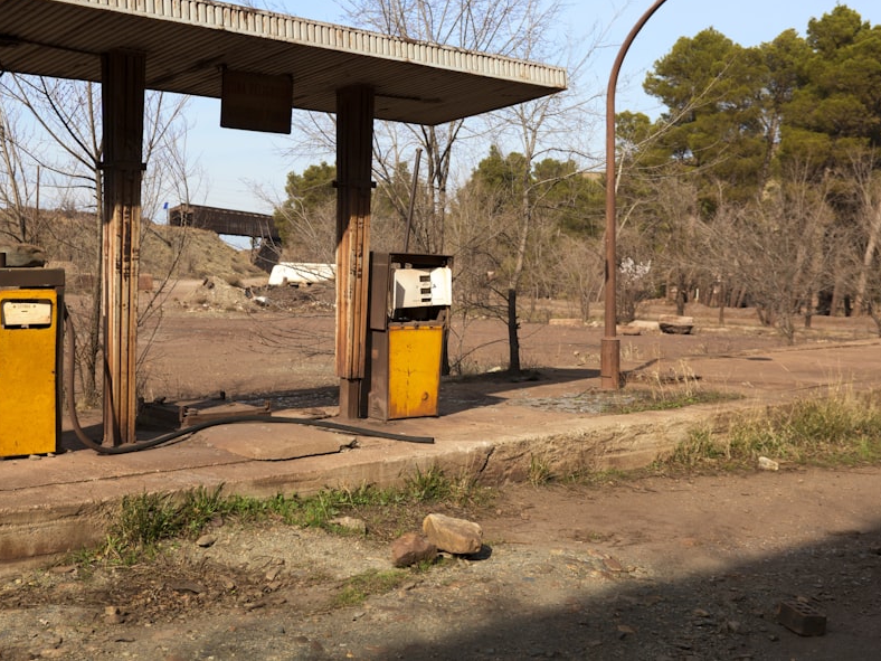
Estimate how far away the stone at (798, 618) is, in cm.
510.2
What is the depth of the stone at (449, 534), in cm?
606.2
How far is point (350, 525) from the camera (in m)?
6.43
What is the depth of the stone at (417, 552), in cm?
590.6
